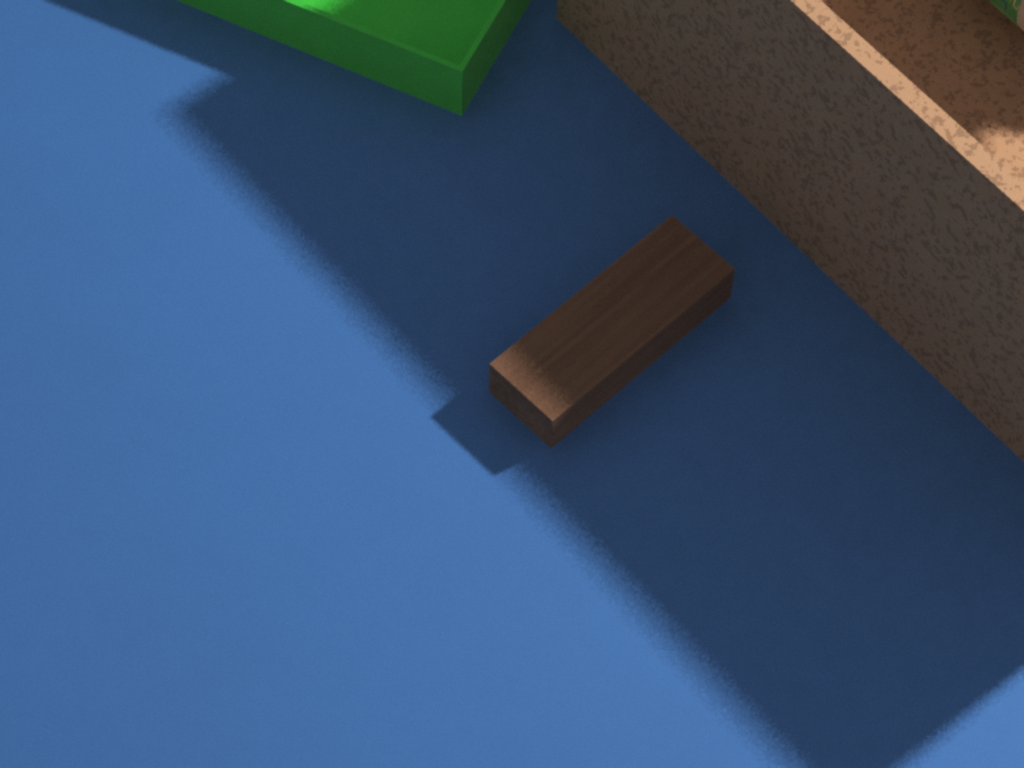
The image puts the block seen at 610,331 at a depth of 0.956 meters.
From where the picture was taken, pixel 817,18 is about 0.898 meters away.
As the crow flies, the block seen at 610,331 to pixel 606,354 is 0.009 meters.
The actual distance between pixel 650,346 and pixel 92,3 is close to 0.257 meters.
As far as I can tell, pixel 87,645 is 0.914 meters from the camera.
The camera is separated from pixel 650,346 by 0.959 meters.
